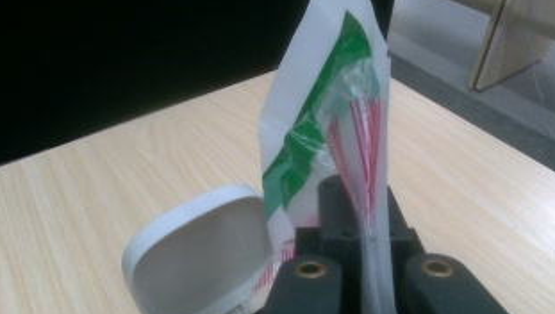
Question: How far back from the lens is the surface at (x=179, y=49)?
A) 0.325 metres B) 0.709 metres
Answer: B

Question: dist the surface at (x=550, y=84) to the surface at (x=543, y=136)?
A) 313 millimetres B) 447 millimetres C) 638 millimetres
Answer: B

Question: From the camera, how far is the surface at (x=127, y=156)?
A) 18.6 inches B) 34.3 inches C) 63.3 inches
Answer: A

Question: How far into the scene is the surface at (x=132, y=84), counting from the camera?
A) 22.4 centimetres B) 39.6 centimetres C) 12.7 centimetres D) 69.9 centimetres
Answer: D

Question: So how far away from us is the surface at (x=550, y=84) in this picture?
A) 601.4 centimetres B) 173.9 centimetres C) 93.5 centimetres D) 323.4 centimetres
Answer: B

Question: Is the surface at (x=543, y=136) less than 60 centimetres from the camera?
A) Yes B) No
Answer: B

